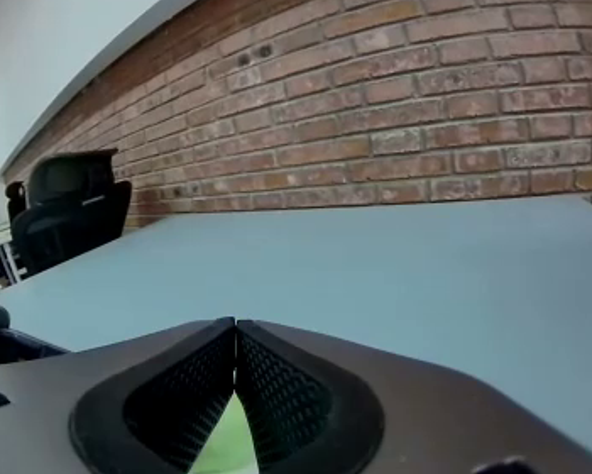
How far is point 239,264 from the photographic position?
1.461ft

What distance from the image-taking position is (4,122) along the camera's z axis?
1.184 m

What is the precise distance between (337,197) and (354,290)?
355 millimetres

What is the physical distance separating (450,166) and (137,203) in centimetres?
111.5

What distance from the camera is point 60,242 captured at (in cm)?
58.4

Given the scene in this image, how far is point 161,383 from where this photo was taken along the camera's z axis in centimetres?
6.6

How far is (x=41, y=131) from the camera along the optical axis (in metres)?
1.152

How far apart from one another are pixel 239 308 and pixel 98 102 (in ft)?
3.874

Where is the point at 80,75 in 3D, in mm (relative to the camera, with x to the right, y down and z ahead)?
(-855, -642, 663)

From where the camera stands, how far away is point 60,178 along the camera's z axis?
0.525 m

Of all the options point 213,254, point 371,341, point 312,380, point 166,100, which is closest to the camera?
point 312,380

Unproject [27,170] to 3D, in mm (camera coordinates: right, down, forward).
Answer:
(-2415, -521, 1476)

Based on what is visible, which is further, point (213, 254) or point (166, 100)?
point (166, 100)

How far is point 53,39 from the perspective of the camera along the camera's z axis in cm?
61.8

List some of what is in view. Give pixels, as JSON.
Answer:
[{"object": "vegetable", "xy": [225, 444]}]

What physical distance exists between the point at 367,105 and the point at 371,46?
134 millimetres

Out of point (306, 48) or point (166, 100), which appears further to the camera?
point (166, 100)

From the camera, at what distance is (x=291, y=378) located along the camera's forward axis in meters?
0.081
